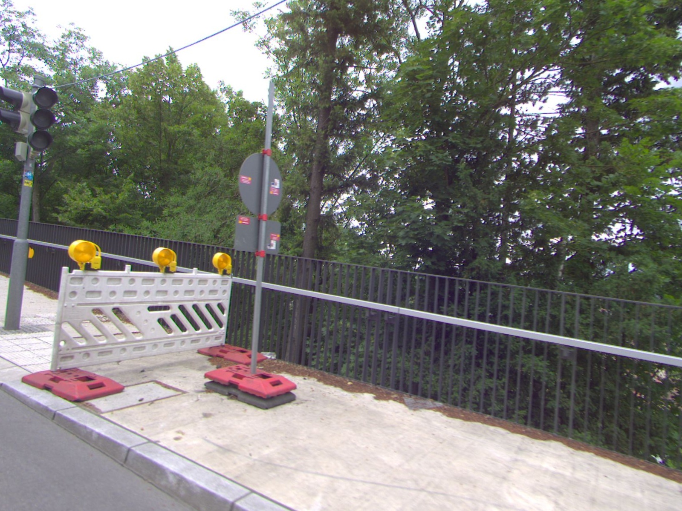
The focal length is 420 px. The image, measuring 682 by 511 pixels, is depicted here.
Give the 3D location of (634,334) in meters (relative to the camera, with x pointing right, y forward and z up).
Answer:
(3.92, 5.38, -1.01)

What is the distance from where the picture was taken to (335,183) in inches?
381

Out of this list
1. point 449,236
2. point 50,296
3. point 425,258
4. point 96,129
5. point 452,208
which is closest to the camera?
point 449,236

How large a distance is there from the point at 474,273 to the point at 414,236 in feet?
3.78

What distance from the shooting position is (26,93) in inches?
242

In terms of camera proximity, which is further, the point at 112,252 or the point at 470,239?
the point at 112,252

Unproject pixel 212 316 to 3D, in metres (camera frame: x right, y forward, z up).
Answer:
(-1.69, 5.65, -0.78)

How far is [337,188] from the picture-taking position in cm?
993

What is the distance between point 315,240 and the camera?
9.80 meters

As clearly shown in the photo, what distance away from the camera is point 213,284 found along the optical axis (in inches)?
221

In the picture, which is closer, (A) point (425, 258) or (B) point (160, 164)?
(A) point (425, 258)

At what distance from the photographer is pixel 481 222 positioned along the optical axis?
6305 mm

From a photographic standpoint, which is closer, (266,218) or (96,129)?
(266,218)

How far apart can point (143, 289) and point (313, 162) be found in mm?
5864

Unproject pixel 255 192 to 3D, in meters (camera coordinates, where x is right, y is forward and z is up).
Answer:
(-0.83, 4.19, 0.59)

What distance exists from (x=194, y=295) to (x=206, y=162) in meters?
9.83

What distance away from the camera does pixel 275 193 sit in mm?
4404

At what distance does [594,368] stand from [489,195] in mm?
3162

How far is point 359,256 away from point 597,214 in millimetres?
5109

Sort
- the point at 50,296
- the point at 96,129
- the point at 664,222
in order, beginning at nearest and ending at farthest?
the point at 664,222, the point at 50,296, the point at 96,129

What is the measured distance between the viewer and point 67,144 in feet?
61.2

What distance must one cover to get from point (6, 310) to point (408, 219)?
682 centimetres

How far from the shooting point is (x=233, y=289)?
624cm
